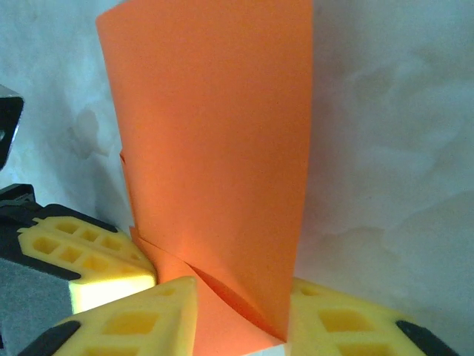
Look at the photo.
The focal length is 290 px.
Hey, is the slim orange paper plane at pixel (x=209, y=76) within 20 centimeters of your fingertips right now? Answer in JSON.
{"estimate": true}
